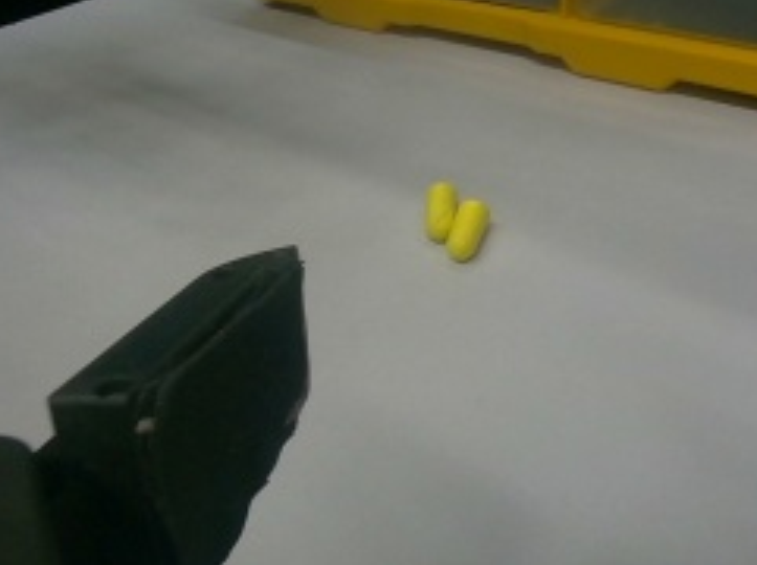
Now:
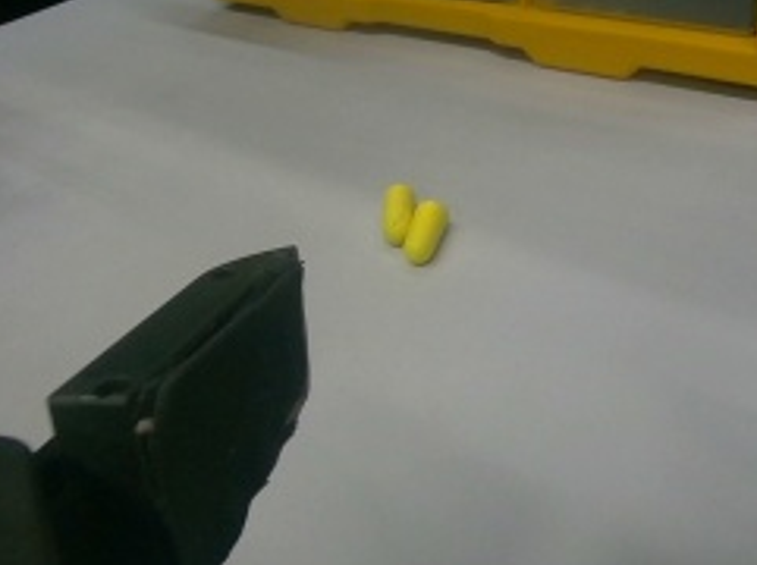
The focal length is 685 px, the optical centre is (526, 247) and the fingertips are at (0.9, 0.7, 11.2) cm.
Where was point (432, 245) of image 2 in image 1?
[474, 243]
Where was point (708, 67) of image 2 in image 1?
[745, 83]
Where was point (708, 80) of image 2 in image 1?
[743, 95]
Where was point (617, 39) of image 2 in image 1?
[656, 51]
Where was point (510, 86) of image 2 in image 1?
[548, 93]
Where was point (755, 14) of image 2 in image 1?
out of view
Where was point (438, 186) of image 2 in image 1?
[477, 187]
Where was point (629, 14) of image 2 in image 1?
[669, 27]
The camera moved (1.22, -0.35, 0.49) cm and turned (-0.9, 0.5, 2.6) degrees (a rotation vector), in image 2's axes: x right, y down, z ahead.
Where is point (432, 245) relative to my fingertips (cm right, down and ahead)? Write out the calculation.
In image 1: (474, 243)
Lens distortion: small
With the camera's turn undone = (474, 243) rotated by (0.9, -0.5, -2.6) degrees = (468, 235)
Shift in x = 468 - 432 = 36 px
Pixels from centre = 468 - 526 = -58 px
Depth = (focal length · move right - pixels from centre · move ahead) / shift = (685 · 1.22 - (-58) · 0.49) / 36 = (835.7 - (-28.42)) / 36 = 864.12 / 36 = 24.0 cm
Right of the camera = (x - centre x) · depth / focal length = (432 - 526) · 24.0 / 685 = -3.3 cm
Down from the camera = (y - centre y) · depth / focal length = (245 - 247) · 24.0 / 685 = -0.1 cm
From the fingertips = (right, down, depth) - fingertips = (-3.3, -0.1, 24.0) - (0.9, 0.7, 11.2) = (-4.2, -0.8, 12.8) cm
If I closed now, would that point be between the fingertips? no
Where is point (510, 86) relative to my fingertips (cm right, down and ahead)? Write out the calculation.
In image 1: (548, 93)
Lens distortion: small
With the camera's turn undone = (548, 93) rotated by (0.9, -0.5, -2.6) degrees = (535, 81)
Shift in x = 535 - 510 = 25 px
Pixels from centre = 535 - 526 = 9 px
Depth = (focal length · move right - pixels from centre · move ahead) / shift = (685 · 1.22 - 9 · 0.49) / 25 = (835.7 - 4.41) / 25 = 831.29 / 25 = 33.3 cm
Right of the camera = (x - centre x) · depth / focal length = (510 - 526) · 33.3 / 685 = -0.8 cm
Down from the camera = (y - centre y) · depth / focal length = (86 - 247) · 33.3 / 685 = -7.8 cm
From the fingertips = (right, down, depth) - fingertips = (-0.8, -7.8, 33.3) - (0.9, 0.7, 11.2) = (-1.7, -8.5, 22.1) cm
If I closed now, would that point be between the fingertips? no
